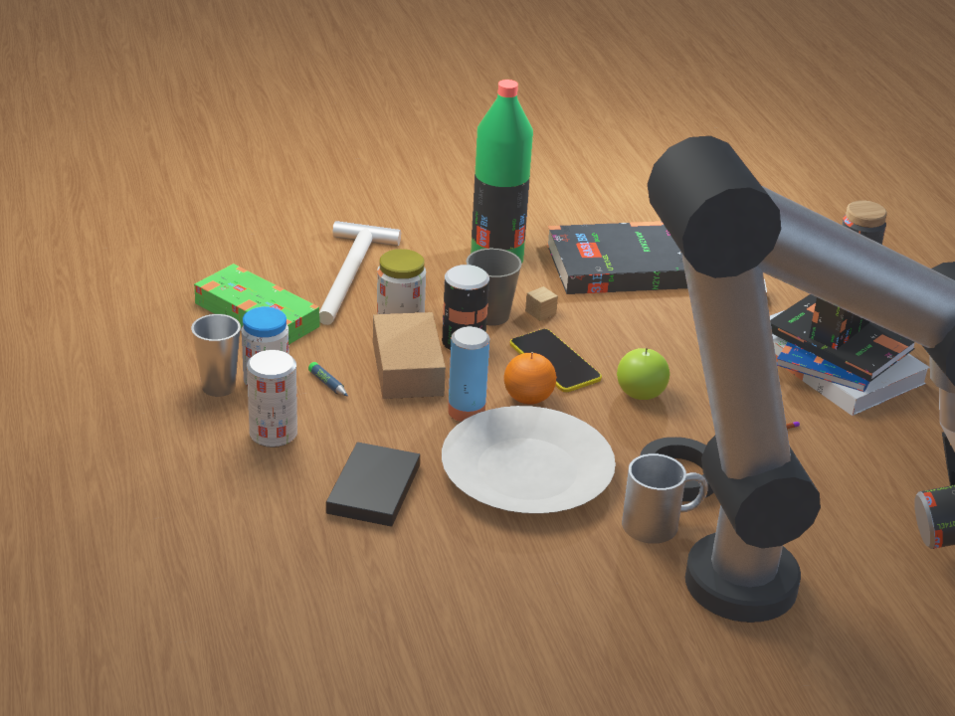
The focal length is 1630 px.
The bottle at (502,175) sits 2.6 meters from the camera.
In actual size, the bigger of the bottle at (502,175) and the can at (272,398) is the bottle.
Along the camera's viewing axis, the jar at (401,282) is 2.5 meters out.
